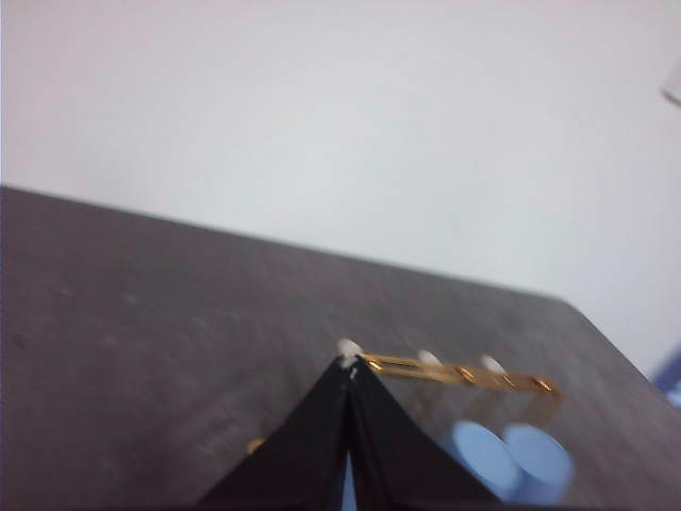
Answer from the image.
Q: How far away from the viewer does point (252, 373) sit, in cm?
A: 43 cm
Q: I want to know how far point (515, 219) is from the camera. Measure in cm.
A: 83 cm
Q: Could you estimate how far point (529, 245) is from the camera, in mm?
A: 855 mm
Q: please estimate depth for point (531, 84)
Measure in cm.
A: 72 cm
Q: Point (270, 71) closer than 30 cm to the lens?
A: No
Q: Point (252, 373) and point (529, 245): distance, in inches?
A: 24 in
